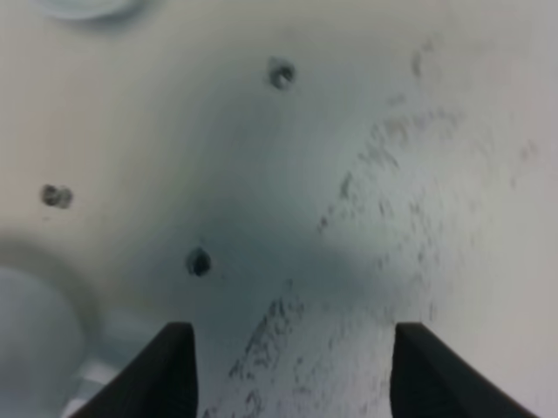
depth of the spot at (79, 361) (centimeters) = 21.4
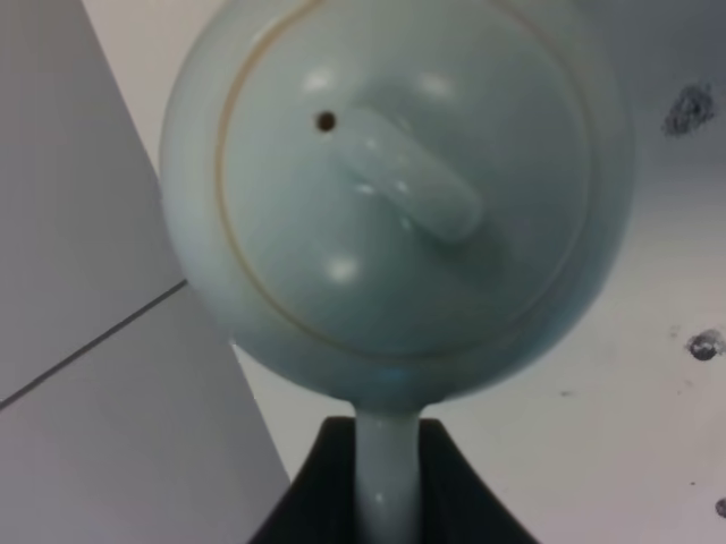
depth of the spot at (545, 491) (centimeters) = 24.2
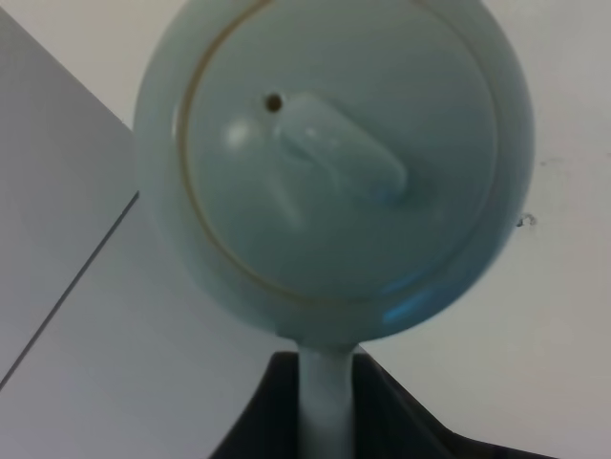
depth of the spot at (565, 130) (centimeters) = 22.8
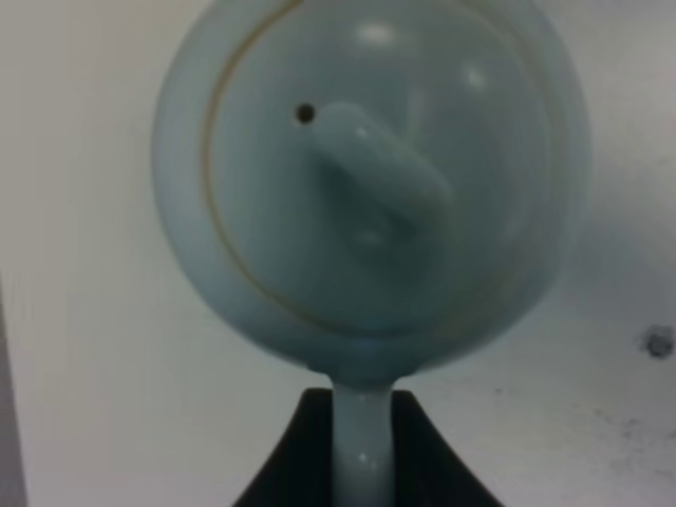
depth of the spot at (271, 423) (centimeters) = 25.1
